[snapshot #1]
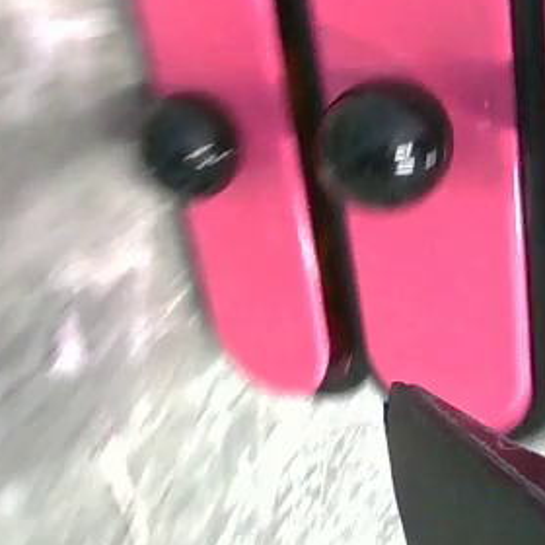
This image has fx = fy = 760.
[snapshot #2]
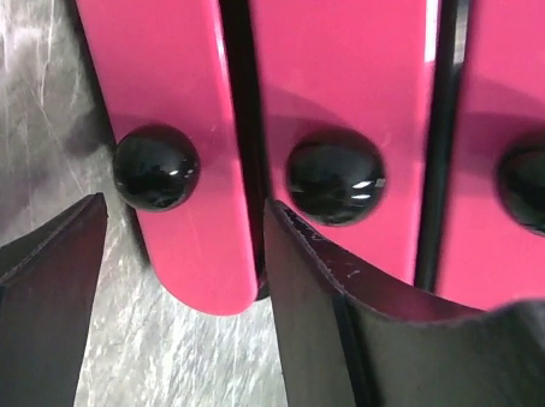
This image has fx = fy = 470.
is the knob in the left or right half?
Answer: left
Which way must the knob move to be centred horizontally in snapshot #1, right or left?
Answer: left
